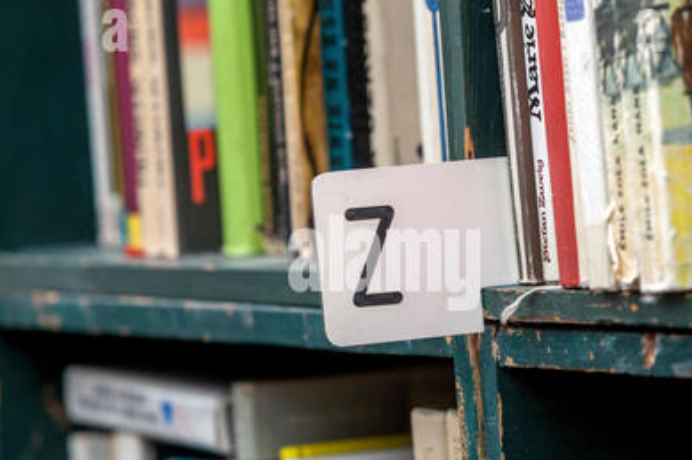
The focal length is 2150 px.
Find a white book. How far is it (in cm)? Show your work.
Location: (541, 150)
Edge pixels: (527, 11), (552, 281)
Apparent size = √((552 − 527)² + (281 − 11)²) = 271 px
True size ≈ 16.9 cm
Distance = focal length × true size / apparent size = 2150 × 16.9 / 271 = 134.1 cm
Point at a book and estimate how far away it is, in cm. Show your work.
Location: (319, 409)
Edge pixels: (233, 425), (443, 379)
Apparent size = √((443 − 233)² + (425 − 379)²) = 215 px
True size ≈ 17.5 cm
Distance = focal length × true size / apparent size = 2150 × 17.5 / 215 = 175.0 cm
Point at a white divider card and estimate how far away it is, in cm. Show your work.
Location: (411, 249)
Edge pixels: (322, 293), (511, 199)
Apparent size = √((511 − 322)² + (293 − 199)²) = 211 px
True size ≈ 13.3 cm
Distance = focal length × true size / apparent size = 2150 × 13.3 / 211 = 135.5 cm
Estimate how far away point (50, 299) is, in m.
1.887
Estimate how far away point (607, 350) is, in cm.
129.3
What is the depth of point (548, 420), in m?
1.394
